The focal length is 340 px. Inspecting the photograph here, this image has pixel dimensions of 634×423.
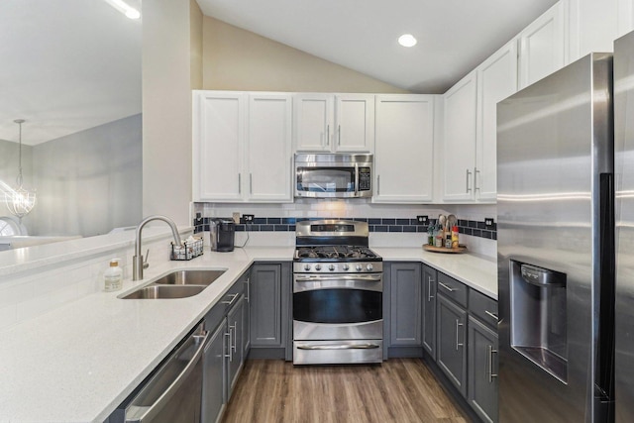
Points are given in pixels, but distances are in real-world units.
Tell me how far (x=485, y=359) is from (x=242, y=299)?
1570 mm

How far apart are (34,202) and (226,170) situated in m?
1.53

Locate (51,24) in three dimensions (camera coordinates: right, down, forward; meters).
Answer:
(-2.12, -1.49, 2.69)

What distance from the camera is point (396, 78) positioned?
329 cm

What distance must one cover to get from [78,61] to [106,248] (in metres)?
2.17

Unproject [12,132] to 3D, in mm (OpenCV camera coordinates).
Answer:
(-2322, -604, 2582)

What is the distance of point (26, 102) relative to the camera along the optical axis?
265 centimetres

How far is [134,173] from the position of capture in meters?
3.27

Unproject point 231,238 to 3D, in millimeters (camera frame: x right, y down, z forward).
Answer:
(-784, 245, 3098)

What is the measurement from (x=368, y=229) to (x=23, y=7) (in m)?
3.30

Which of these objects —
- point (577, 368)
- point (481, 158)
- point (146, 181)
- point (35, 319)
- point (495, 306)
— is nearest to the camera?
point (577, 368)

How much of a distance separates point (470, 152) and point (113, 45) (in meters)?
3.23

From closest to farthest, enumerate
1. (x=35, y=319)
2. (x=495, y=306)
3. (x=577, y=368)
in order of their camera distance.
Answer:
(x=577, y=368) → (x=35, y=319) → (x=495, y=306)

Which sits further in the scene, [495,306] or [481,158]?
[481,158]

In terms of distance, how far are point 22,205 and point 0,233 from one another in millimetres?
372

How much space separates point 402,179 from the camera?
318 cm

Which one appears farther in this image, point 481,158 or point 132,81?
point 132,81

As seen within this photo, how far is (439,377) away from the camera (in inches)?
101

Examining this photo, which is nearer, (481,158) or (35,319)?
(35,319)

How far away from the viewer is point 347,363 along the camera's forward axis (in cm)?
274

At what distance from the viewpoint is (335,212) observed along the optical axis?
11.2 ft

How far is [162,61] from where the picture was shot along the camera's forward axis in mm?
2990

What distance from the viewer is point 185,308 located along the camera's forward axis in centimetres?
146
